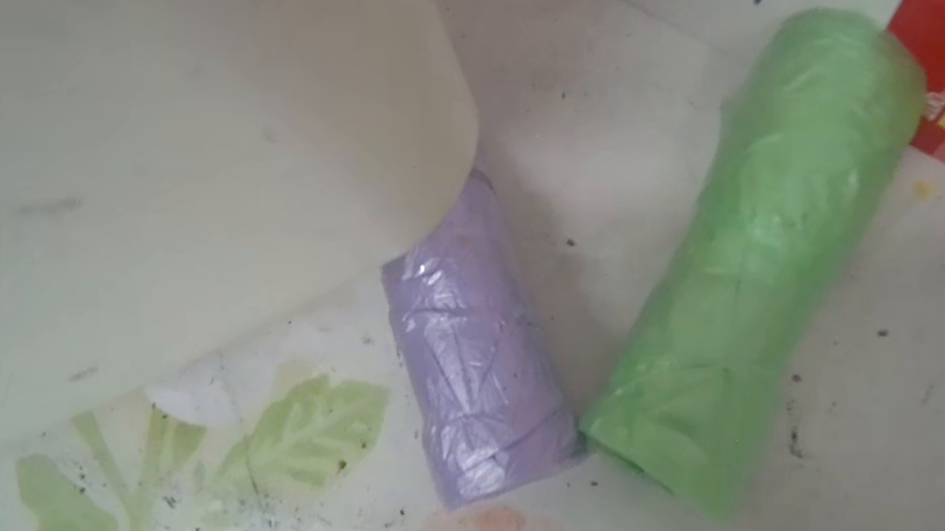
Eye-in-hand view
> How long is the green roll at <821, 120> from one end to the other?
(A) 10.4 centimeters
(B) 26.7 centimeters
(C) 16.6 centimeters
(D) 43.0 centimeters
A
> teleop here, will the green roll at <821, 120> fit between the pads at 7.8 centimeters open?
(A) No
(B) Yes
B
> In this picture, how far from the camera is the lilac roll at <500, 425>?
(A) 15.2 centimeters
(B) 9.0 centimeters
A
